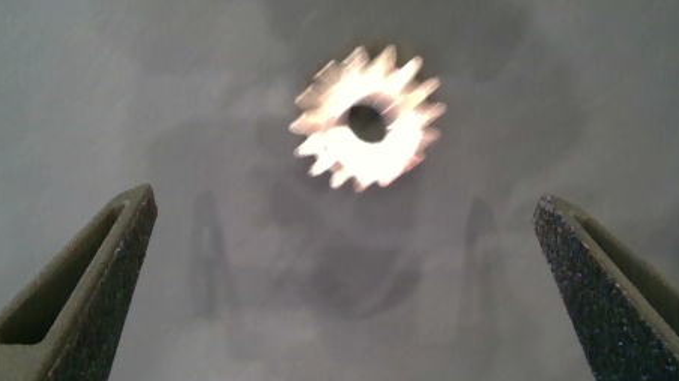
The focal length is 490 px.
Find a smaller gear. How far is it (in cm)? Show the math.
Position in the image: (368, 120)
Edges: (325, 66), (407, 169)
Size in pixels = sqrt((407 - 325)^2 + (169 - 66)^2) = 132 px
Physical size ≈ 4.0 cm
Depth = focal length * physical size / size in pixels = 490 * 4.0 / 132 = 14.8 cm
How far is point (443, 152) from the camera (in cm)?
17.4
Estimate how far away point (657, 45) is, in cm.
15.5
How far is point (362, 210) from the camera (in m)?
0.19
